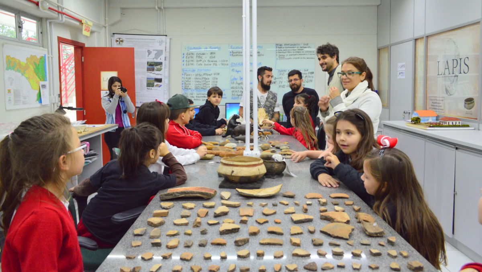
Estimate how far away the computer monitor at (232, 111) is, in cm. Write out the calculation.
Opposite edges: (228, 103), (228, 119)
True size ≈ 26.1 cm
Size in pixels = 119 − 103 = 16 px
Focal length ≈ 390 px
Depth = focal length × true size ÷ size in pixels = 390 × 26.1 ÷ 16 = 636.2 cm
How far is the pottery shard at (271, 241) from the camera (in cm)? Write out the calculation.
Opposite edges: (259, 241), (282, 242)
True size ≈ 6.7 cm
Size in pixels = √((282 − 259)² + (242 − 241)²) = 23 px
Depth = focal length × true size ÷ size in pixels = 390 × 6.7 ÷ 23 = 113.6 cm
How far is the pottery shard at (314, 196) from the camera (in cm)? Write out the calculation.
Opposite edges: (304, 196), (322, 196)
True size ≈ 7.1 cm
Size in pixels = 322 − 304 = 18 px
Depth = focal length × true size ÷ size in pixels = 390 × 7.1 ÷ 18 = 153.8 cm
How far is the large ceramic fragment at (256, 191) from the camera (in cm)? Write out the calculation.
Opposite edges: (236, 190), (282, 185)
True size ≈ 19.0 cm
Size in pixels = √((282 − 236)² + (190 − 185)²) = 46 px
Depth = focal length × true size ÷ size in pixels = 390 × 19.0 ÷ 46 = 161.1 cm
